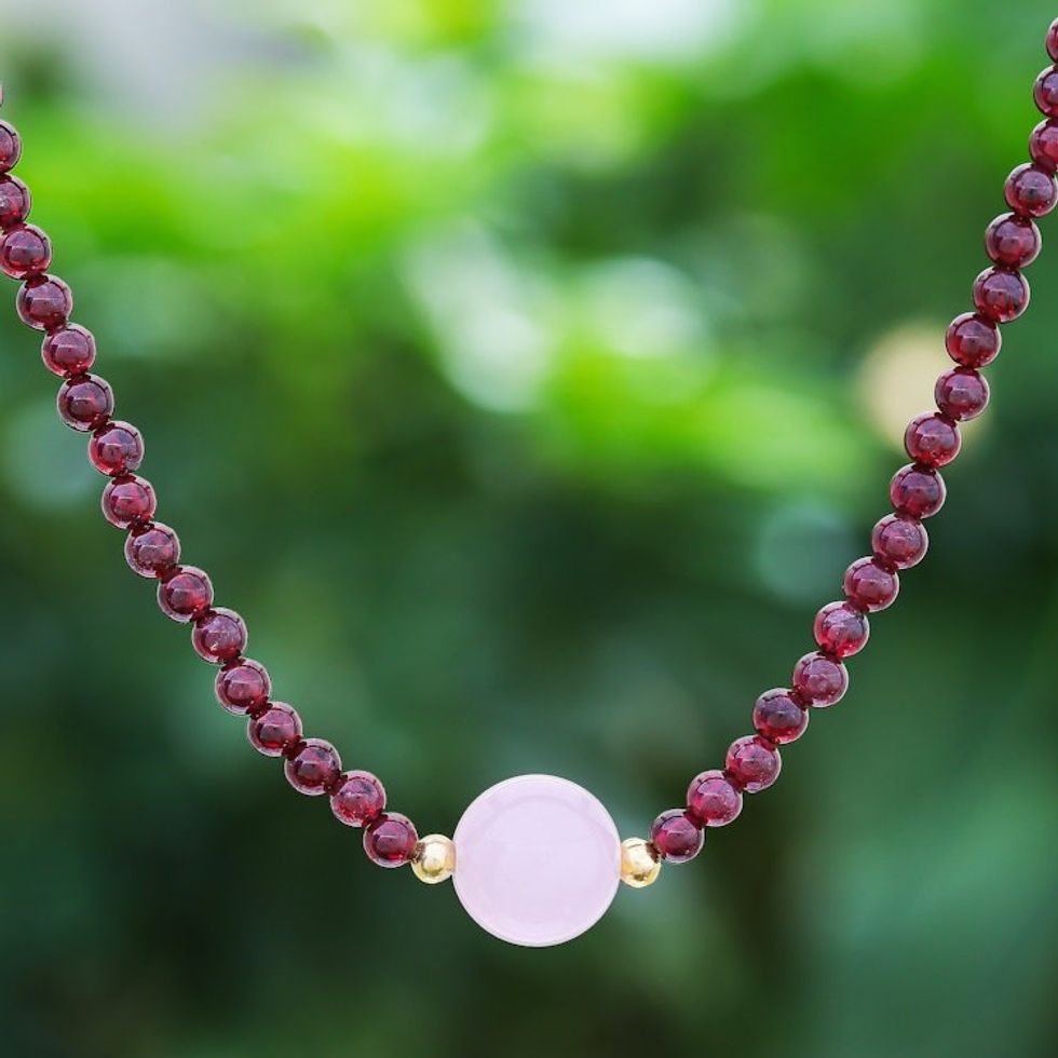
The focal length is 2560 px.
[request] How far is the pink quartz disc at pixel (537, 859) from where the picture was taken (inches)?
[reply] roughly 7.0 in
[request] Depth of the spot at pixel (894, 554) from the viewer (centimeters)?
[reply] roughly 18.0 cm
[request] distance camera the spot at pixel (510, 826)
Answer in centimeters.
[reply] roughly 17.9 cm
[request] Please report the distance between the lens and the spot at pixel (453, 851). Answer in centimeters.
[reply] roughly 18.1 cm
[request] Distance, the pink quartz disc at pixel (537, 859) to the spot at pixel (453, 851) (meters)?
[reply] roughly 0.006 m
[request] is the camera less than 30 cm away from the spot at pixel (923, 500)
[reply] yes
